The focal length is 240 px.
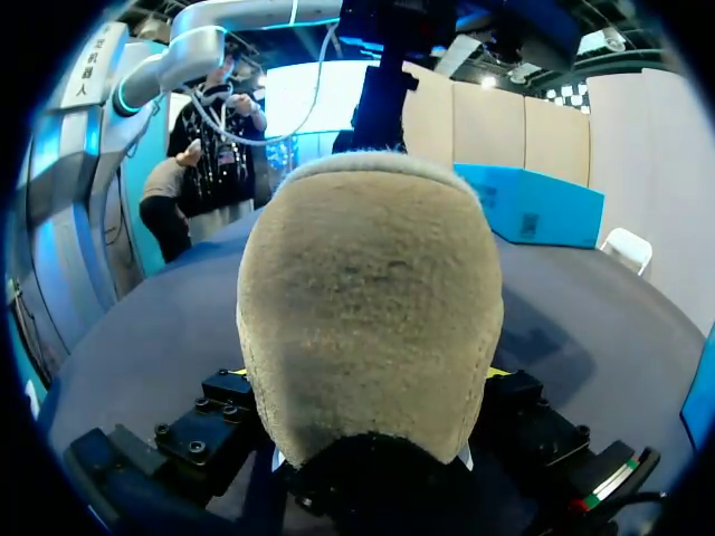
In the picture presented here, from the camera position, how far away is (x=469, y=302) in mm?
54

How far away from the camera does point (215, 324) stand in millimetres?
181

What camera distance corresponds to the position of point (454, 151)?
79.36 inches

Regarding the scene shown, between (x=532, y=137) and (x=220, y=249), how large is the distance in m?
2.786

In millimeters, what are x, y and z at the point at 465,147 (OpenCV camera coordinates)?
(915, -1264, 1974)

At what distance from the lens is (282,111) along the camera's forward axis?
1442 millimetres

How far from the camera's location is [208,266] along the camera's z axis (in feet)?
0.985

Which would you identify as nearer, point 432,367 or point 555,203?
point 432,367

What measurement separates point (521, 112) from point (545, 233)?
2424 millimetres

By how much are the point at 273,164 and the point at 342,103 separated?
871 mm

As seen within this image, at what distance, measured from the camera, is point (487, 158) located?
1.979 metres

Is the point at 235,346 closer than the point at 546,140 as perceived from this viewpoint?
Yes

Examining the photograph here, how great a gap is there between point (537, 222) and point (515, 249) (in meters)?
0.086

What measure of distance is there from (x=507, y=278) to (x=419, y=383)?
0.263 meters

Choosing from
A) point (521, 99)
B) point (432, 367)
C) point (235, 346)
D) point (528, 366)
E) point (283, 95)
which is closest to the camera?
point (432, 367)

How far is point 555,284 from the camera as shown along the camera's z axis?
24.3cm

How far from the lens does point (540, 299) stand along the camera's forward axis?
0.214 metres

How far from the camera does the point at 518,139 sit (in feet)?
5.965

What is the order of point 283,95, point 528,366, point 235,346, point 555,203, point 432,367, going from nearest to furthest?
point 432,367, point 528,366, point 235,346, point 555,203, point 283,95

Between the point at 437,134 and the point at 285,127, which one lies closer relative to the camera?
the point at 285,127

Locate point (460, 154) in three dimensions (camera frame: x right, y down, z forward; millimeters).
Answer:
(870, -1196, 2012)

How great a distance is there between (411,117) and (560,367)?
2.085 meters

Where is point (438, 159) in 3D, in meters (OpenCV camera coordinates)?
(0.610, -1.085, 1.961)
